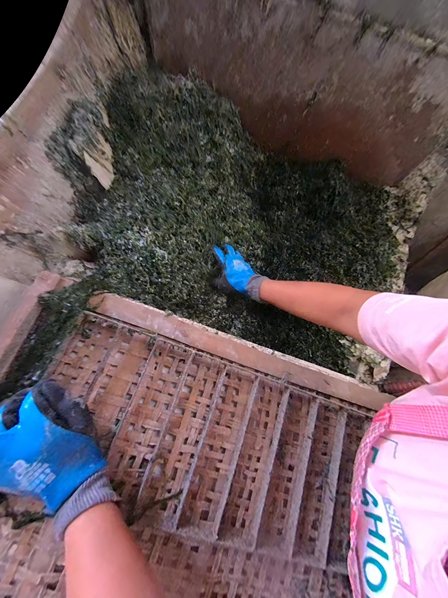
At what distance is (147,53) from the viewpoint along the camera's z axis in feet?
1.890

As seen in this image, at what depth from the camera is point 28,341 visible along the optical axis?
0.302 metres

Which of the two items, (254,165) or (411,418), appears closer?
(411,418)

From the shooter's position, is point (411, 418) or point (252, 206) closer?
point (411, 418)

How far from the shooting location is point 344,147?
64.5 cm

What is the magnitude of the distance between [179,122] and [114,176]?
22.6cm

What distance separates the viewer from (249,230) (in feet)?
1.886

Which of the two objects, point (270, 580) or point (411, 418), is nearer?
point (411, 418)

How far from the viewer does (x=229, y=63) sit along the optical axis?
1.797ft

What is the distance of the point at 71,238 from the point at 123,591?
1.598 feet

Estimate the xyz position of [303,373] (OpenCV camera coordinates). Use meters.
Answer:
(0.153, 0.143, 0.405)

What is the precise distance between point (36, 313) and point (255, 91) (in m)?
0.740

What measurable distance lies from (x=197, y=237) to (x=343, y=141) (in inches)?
21.31

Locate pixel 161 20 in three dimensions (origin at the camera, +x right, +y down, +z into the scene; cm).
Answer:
(-15.6, -69.0, 52.3)

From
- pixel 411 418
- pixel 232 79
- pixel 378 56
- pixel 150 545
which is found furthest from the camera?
pixel 232 79

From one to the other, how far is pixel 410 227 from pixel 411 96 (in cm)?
32.1

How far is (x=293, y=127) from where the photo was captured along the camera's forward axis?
0.607 m

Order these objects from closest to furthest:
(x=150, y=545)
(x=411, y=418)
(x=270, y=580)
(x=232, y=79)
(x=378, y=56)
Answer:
1. (x=411, y=418)
2. (x=150, y=545)
3. (x=270, y=580)
4. (x=378, y=56)
5. (x=232, y=79)

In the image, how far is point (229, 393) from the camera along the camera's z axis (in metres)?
0.365

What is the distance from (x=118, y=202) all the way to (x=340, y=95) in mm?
618

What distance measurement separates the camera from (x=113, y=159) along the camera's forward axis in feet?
1.725

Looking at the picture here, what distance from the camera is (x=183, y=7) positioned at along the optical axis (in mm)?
495

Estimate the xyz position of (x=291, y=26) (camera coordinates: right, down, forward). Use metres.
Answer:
(0.147, -0.594, 0.460)
